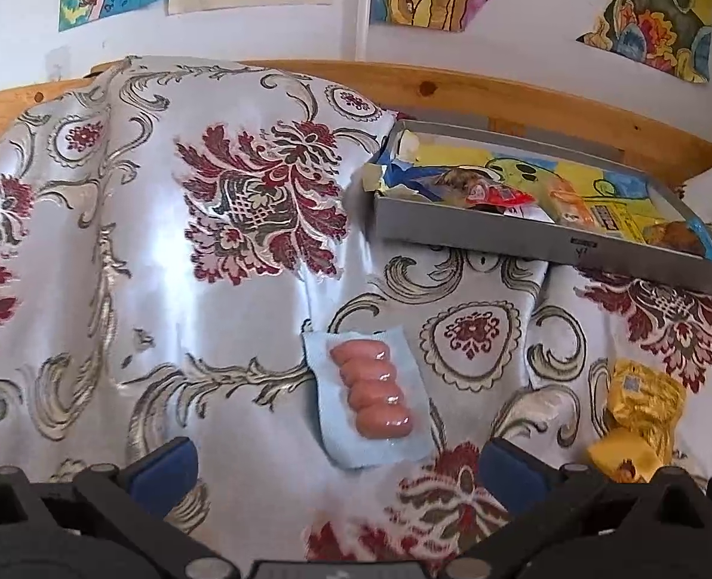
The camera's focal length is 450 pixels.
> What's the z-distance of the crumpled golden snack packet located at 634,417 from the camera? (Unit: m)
0.238
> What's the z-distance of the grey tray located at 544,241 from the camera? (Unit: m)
0.329
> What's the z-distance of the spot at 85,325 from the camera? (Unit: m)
0.211
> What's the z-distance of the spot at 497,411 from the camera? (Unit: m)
0.237
